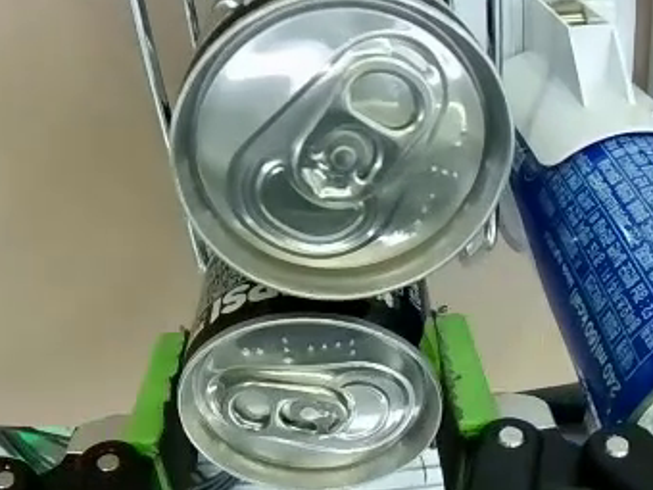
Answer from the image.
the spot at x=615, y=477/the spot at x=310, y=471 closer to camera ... spot at x=615, y=477
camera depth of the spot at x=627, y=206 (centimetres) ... 14.2
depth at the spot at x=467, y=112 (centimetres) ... 9.9
